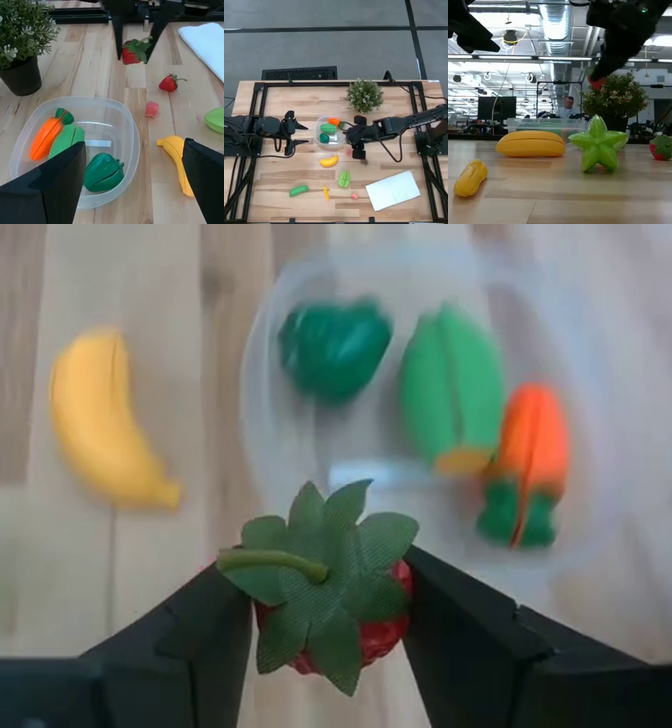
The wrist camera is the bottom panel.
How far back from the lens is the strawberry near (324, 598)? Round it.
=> 9 cm.
